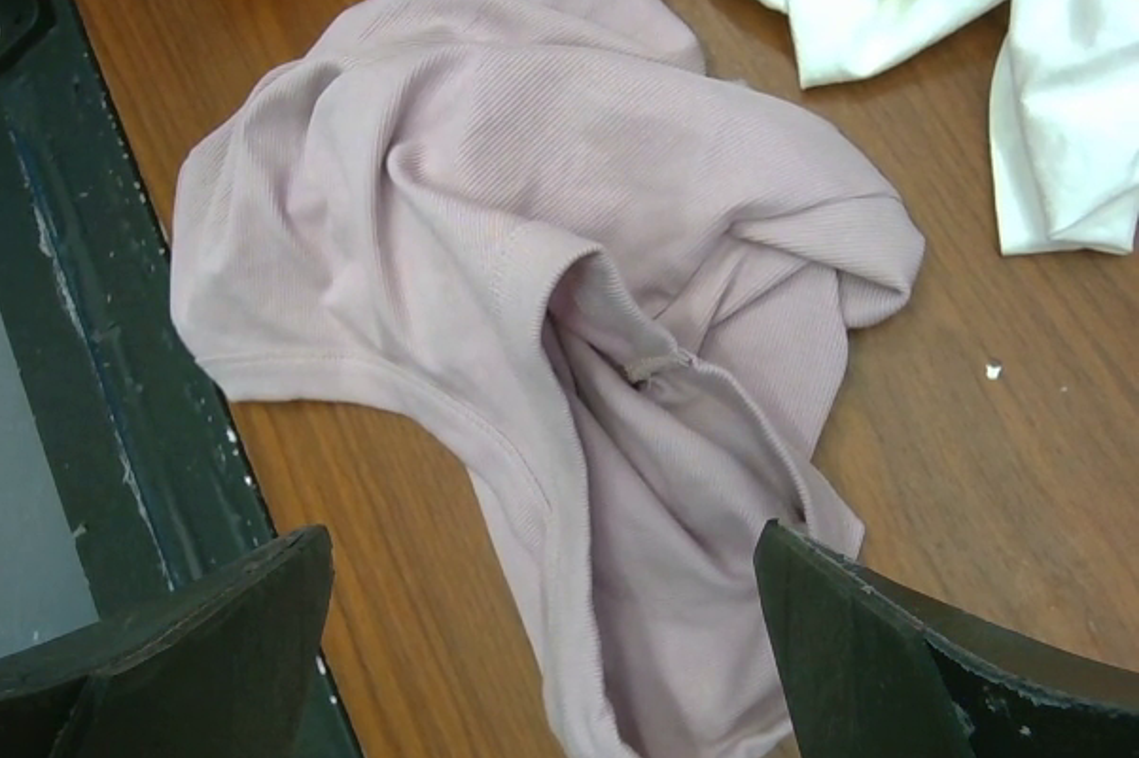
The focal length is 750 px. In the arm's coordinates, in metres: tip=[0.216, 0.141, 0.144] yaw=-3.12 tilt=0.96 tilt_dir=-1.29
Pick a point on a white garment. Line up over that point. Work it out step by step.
White garment: at (1066, 86)
Spot straight below the gripper: (657, 517)
Error right in the image: about 0.121 m
Error up in the image: about 0.124 m
Image right, in the arm's axes = (cos(yaw), sin(yaw)) = (cos(-3.12), sin(-3.12)) = (-1.000, -0.022)
Image up, in the arm's axes = (-sin(yaw), cos(yaw)) = (0.022, -1.000)
Move = error right * image right + error up * image up = 0.121 * (-1.000, -0.022) + 0.124 * (0.022, -1.000) = (-0.118, -0.127) m
New position = tip + move = (0.216, 0.141) + (-0.118, -0.127) = (0.098, 0.014) m
Distance to move = sqrt((-0.118)^2 + (-0.127)^2) = 0.173 m
Already lined up (within 0.02 m)? 0.173 >= 0.02, so no
